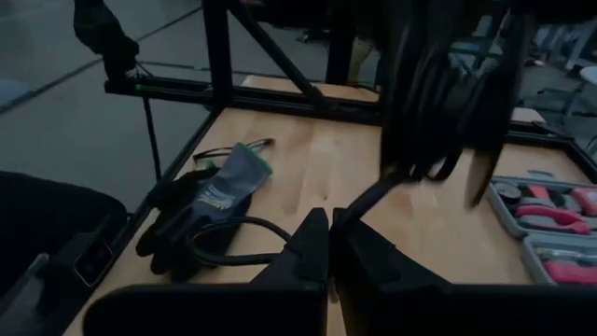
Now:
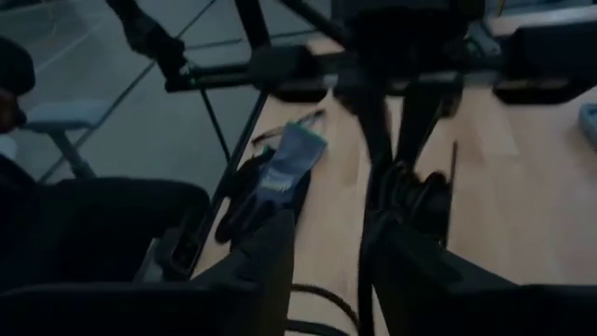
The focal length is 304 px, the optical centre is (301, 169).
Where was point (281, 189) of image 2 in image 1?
[220, 207]
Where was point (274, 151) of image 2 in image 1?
[218, 169]
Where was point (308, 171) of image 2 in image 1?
[249, 194]
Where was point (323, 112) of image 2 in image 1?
[272, 143]
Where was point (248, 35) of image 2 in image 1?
[211, 55]
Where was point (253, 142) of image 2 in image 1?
[195, 157]
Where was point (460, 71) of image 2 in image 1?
moved
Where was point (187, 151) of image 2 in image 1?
[110, 164]
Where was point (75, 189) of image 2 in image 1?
out of view
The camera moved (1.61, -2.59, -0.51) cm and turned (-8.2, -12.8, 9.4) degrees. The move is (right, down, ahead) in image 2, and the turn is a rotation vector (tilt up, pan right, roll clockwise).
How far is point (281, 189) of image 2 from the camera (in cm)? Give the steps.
Match in image 1: (220, 207)
Lens distortion: small
Corrected for the turn = (220, 207) rotated by (8.2, 12.8, -9.4) degrees = (293, 170)
Shift in y = 170 - 189 = -19 px
Pixels from centre = 170 - 169 = 1 px
Depth = (focal length * move down - pixels from centre * move ahead) / shift = (304 * (-2.59) - 1 * (-0.51)) / (-19) = (-787.36 - (-0.51)) / (-19) = -786.85 / (-19) = 41.4 cm
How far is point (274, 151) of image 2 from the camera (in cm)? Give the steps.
Match in image 1: (218, 169)
Lens distortion: small
Corrected for the turn = (218, 169) rotated by (8.2, 12.8, -9.4) degrees = (285, 134)
Shift in y = 134 - 151 = -17 px
Pixels from centre = 134 - 169 = -35 px
Depth = (focal length * move down - pixels from centre * move ahead) / shift = (304 * (-2.59) - (-35) * (-0.51)) / (-17) = (-787.36 - 17.85) / (-17) = -805.21 / (-17) = 47.4 cm
